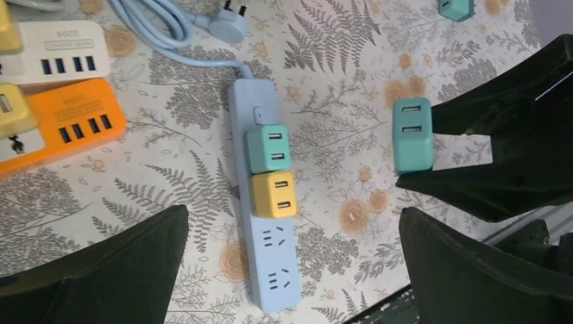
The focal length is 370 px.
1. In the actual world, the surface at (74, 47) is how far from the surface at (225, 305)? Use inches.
10.5 inches
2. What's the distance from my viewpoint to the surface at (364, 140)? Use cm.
45.7 centimeters
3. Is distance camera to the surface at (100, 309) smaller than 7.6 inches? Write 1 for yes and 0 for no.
1
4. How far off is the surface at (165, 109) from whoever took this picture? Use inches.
14.1 inches
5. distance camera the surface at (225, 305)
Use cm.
36.6 centimeters
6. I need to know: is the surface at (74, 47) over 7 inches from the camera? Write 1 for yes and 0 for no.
1
